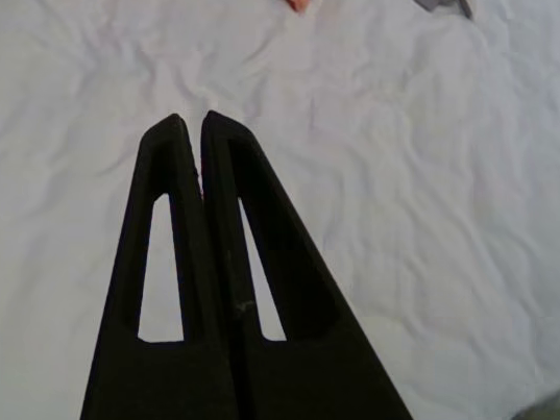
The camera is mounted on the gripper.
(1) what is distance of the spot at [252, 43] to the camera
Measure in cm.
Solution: 80.7 centimetres
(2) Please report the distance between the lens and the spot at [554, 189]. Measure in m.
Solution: 0.827 metres
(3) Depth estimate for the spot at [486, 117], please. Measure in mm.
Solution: 857 millimetres
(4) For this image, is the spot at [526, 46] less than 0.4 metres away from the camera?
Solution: No
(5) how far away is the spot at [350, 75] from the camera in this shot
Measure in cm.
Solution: 83.1 centimetres
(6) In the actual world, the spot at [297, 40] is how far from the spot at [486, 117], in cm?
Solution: 24.0 centimetres
